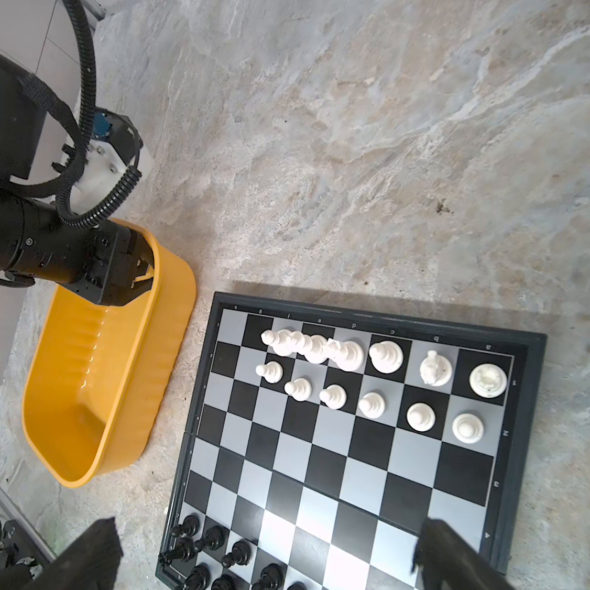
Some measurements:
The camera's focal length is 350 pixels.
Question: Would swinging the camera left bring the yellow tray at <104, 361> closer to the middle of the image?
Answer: yes

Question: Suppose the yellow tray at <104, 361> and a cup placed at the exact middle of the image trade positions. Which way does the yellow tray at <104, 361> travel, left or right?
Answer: right

